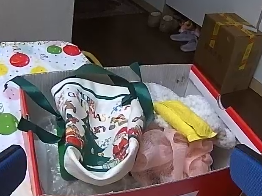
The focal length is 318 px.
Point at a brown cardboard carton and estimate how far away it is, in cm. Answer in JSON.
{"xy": [229, 53], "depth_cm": 177.9}
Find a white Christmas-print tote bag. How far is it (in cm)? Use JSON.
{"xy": [98, 124], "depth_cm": 38.9}
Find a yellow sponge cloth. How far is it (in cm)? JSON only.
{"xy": [185, 122], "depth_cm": 36.0}
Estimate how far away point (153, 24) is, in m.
2.596
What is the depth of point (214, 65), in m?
1.921
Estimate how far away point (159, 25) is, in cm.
262.8
